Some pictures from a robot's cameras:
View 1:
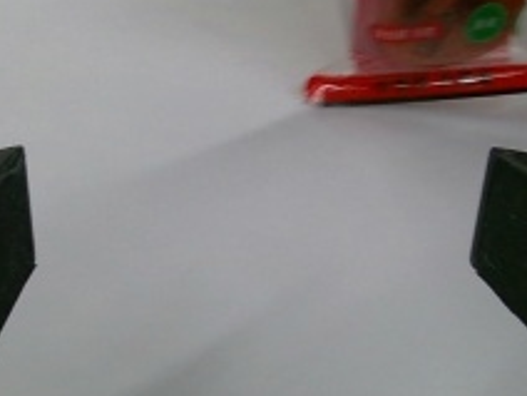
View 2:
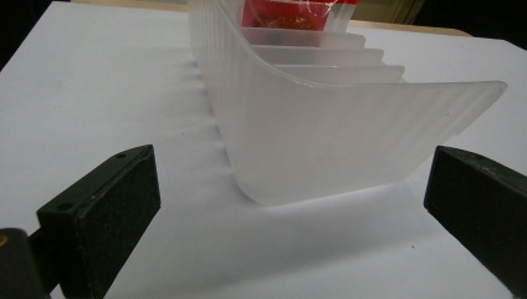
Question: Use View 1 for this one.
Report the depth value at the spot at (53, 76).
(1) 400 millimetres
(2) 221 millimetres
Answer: (2)

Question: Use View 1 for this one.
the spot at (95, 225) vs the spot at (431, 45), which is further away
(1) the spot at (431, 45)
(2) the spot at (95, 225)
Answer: (1)

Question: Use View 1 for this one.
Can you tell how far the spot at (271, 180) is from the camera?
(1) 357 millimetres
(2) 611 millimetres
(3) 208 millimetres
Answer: (3)

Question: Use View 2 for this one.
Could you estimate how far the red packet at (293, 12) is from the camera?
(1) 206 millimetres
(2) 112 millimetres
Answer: (1)

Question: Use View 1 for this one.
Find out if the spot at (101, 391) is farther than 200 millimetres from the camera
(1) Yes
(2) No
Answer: (2)

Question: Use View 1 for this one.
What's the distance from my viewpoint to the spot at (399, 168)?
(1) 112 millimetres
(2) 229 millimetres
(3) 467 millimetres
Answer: (2)

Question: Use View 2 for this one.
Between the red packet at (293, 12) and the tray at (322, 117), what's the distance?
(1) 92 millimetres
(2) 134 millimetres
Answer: (2)

